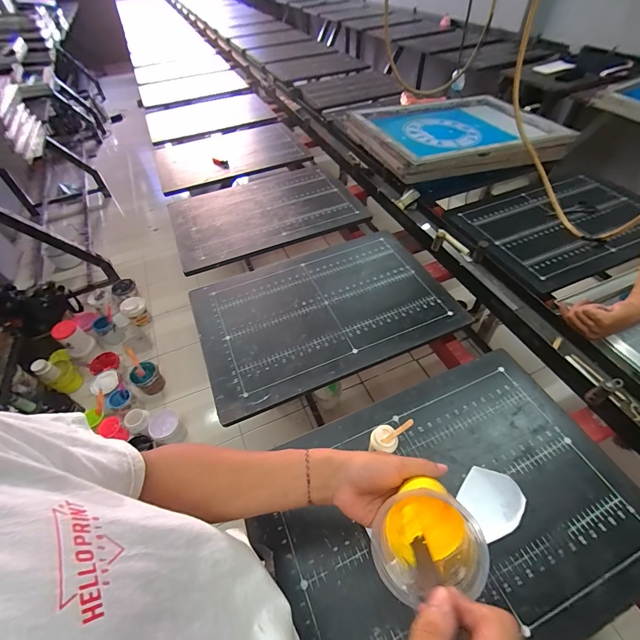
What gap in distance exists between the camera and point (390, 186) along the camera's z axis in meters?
1.119

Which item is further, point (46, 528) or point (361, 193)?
point (361, 193)

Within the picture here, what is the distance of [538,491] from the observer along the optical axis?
20.99 inches

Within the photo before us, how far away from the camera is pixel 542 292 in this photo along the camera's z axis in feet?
2.612

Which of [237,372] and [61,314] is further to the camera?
[61,314]

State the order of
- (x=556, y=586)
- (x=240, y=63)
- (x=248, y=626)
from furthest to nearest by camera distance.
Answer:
(x=240, y=63) → (x=556, y=586) → (x=248, y=626)

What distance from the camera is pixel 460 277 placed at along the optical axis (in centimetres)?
83.0

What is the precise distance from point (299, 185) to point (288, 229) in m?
0.256

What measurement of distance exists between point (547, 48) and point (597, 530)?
2415mm

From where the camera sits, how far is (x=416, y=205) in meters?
0.994

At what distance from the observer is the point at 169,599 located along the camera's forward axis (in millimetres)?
246

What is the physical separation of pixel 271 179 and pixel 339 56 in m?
1.424

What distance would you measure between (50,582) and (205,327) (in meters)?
0.639

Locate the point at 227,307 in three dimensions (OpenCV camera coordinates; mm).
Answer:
(-233, -32, 831)

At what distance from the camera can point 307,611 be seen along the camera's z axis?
17.82 inches

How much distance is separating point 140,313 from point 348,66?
1.920m

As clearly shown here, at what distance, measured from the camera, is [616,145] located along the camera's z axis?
1.866m

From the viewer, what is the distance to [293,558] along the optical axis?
0.492m

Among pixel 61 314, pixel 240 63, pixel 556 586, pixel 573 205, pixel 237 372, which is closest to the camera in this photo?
pixel 556 586

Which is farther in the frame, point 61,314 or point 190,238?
point 61,314

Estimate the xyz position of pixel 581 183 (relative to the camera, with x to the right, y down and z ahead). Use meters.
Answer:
(0.818, -0.427, 1.031)

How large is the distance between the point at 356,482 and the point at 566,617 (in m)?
0.367

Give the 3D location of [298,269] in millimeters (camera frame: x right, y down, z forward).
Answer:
(-58, -138, 894)
